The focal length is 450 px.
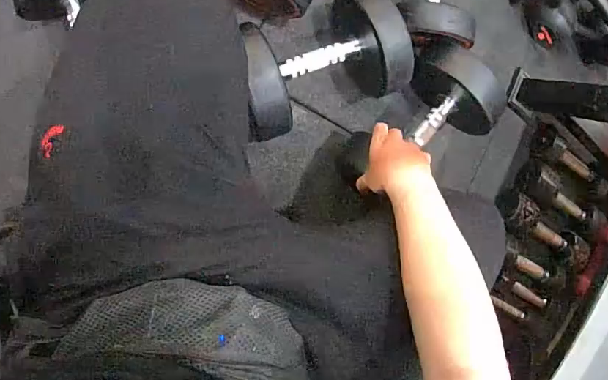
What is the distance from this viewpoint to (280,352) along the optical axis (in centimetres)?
35.7

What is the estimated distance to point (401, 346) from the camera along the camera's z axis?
483 mm

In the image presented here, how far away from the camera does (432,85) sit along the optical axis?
77.2 centimetres

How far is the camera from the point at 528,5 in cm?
82.2

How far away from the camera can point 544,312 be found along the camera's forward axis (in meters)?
0.92

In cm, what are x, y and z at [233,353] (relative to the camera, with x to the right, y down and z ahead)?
(-5.1, 12.7, 32.9)

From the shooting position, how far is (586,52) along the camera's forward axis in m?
0.82

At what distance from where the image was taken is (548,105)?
84.8 cm

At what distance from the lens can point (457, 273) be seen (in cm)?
40.3

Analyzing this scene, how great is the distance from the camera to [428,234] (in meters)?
0.43
